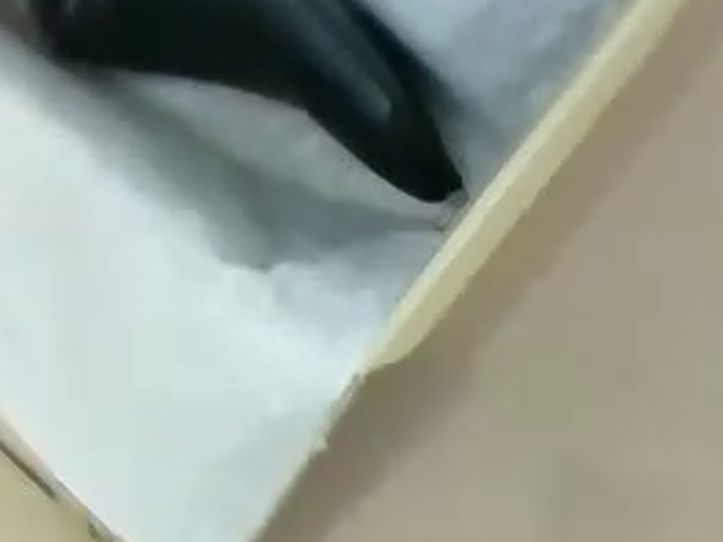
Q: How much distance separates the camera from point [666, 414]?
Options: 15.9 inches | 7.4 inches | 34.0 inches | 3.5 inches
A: 15.9 inches
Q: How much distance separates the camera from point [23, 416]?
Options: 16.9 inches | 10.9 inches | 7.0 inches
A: 16.9 inches
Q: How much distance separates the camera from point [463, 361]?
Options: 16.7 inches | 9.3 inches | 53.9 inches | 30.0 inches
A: 16.7 inches
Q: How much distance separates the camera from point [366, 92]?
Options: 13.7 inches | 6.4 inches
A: 13.7 inches
